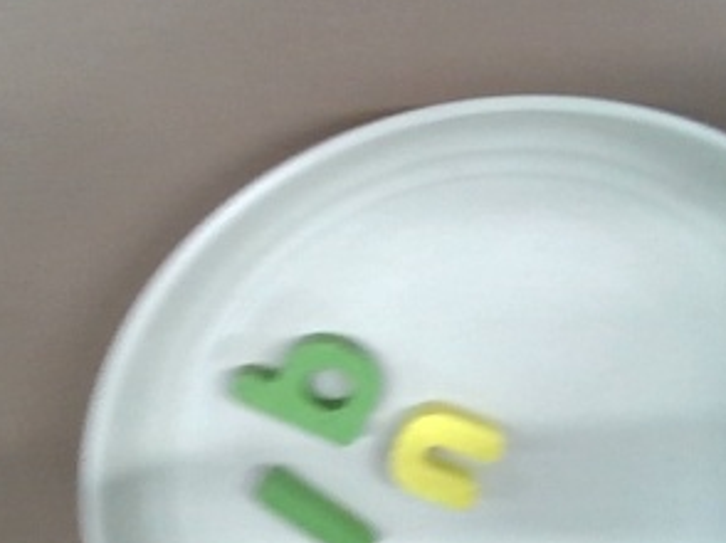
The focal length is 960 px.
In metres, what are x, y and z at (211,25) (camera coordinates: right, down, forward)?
(-0.034, -0.054, 0.214)

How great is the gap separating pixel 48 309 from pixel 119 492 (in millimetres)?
48

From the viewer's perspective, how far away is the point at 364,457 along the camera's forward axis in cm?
23.9

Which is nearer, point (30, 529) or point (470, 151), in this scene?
point (470, 151)

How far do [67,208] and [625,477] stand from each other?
5.99 inches

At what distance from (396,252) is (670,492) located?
94mm

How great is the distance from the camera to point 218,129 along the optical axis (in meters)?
0.220

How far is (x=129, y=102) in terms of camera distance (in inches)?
8.61

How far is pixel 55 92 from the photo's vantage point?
0.716 ft

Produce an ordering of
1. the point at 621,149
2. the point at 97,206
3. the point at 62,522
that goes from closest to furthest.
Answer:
the point at 621,149 → the point at 97,206 → the point at 62,522

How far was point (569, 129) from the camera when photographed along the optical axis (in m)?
0.202

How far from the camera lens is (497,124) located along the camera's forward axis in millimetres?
201

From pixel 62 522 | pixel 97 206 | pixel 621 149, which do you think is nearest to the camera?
pixel 621 149

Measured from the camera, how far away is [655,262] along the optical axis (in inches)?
8.71

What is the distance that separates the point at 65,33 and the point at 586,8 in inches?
4.54

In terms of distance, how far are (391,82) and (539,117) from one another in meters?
0.037

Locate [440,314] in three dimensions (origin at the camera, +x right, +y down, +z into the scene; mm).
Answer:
(18, 10, 227)

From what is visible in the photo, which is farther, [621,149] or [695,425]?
[695,425]

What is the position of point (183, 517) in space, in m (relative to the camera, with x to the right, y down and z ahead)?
(-0.045, 0.062, 0.238)

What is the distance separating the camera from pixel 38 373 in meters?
0.239

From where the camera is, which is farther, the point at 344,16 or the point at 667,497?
the point at 667,497

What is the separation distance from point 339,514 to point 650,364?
0.086 m

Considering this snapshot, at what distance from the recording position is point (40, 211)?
0.227 meters
